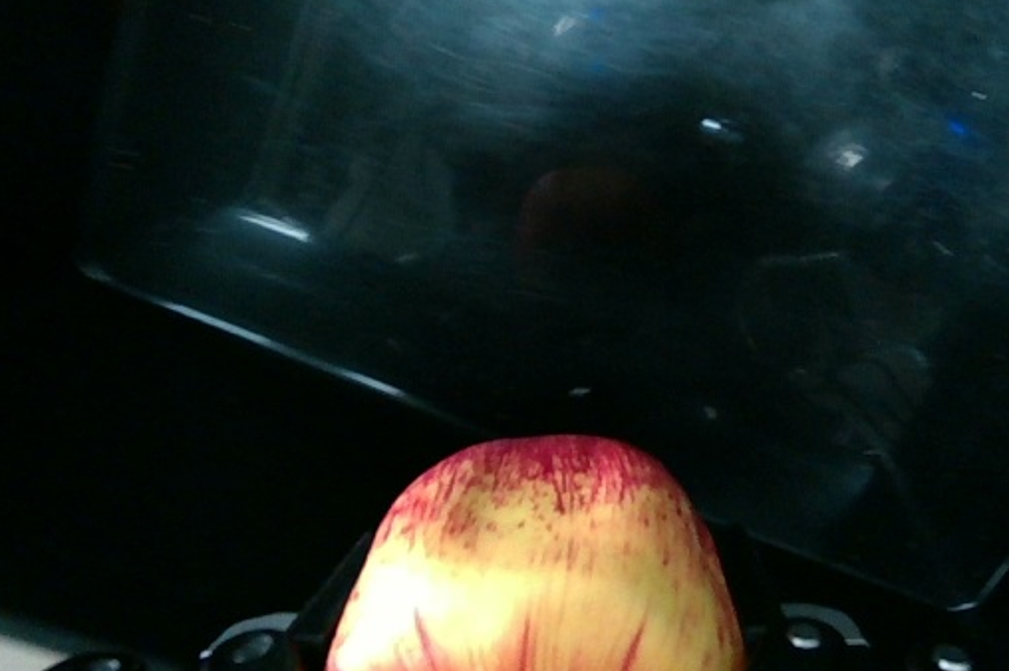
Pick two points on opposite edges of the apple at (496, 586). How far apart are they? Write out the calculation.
Real size: about 5.7 cm
Edge pixels: (356, 586), (725, 586)
Size in the image = 725 - 356 = 369 px
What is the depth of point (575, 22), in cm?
19.1
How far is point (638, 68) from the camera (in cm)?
19.5
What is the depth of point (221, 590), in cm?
16.5
